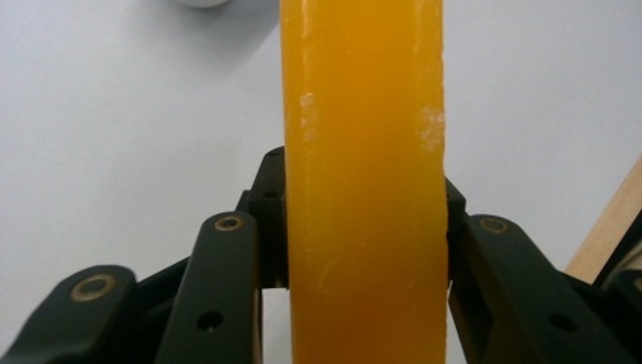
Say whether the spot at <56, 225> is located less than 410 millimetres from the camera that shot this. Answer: yes
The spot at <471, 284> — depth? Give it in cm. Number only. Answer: 7.3
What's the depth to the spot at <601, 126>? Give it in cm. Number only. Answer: 21.7
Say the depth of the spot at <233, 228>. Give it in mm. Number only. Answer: 76
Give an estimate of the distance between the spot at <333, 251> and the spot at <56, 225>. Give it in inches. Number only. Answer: 8.1
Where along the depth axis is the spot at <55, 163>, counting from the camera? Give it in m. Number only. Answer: 0.202
